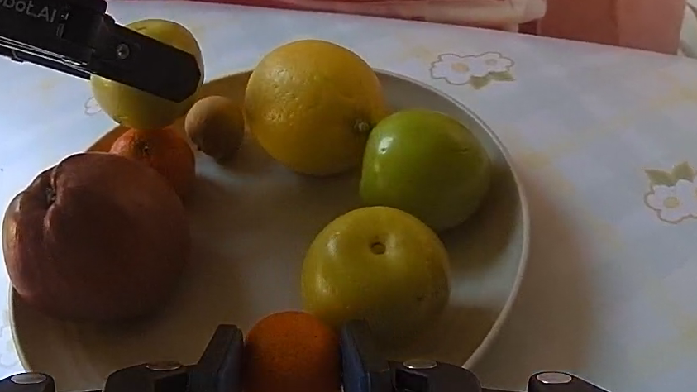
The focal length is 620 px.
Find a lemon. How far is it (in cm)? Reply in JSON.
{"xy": [312, 102], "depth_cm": 23.1}
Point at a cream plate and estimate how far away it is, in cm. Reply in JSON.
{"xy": [258, 213], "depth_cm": 25.6}
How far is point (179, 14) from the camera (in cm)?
42.8
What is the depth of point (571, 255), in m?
0.216
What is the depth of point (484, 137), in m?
0.232
